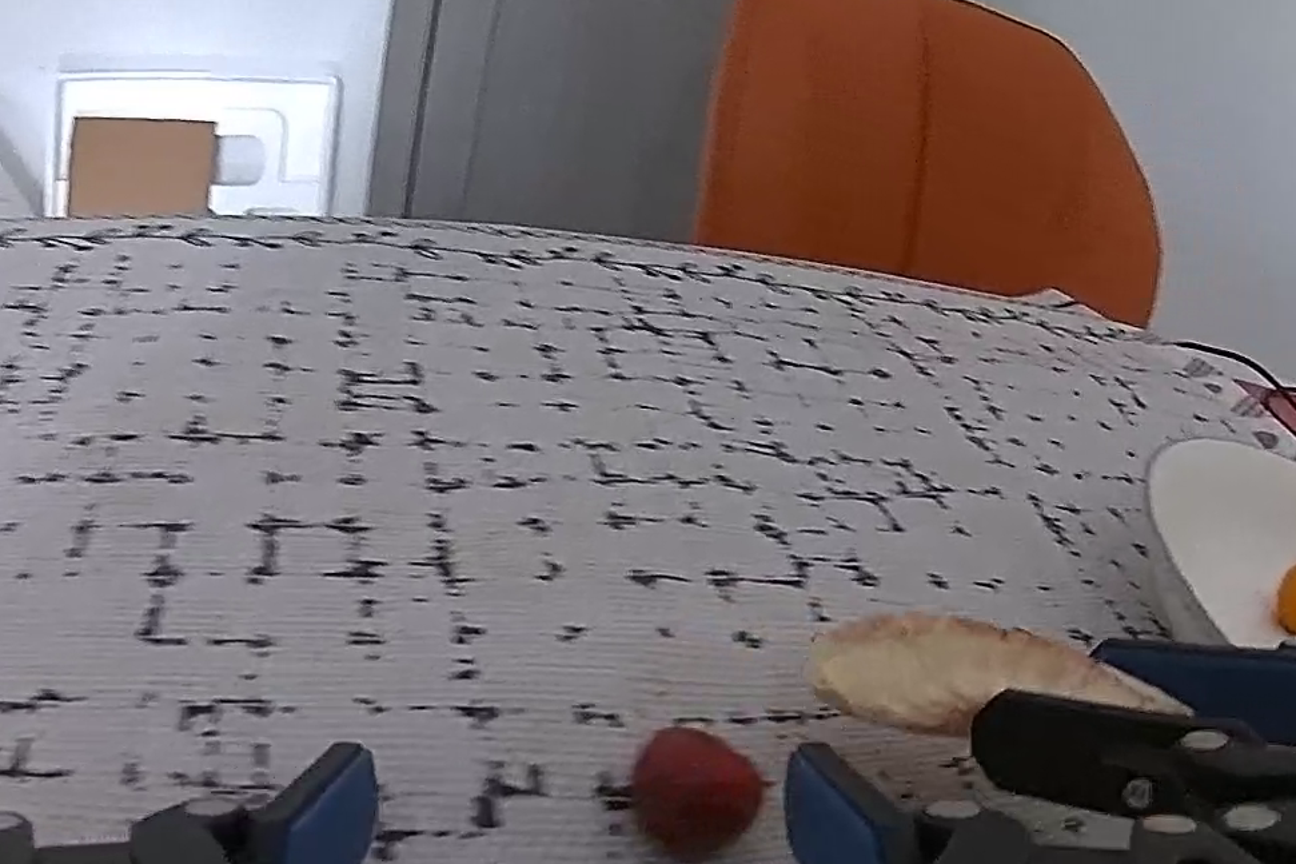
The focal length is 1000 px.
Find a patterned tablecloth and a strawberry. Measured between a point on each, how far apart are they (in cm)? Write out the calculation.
Patterned tablecloth: at (463, 438), depth ≈ 28.0 cm
Strawberry: at (700, 792), depth ≈ 17.2 cm
Offset across the image ≈ 9.0 cm
Depth offset = 28.0 - 17.2 = 10.8 cm
Straight-line distance = √(offset across the image² + depth offset²) = √(9.0² + 10.8²) = 14.1 cm
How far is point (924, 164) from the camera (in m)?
0.745
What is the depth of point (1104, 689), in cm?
16.3
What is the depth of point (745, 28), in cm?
61.2
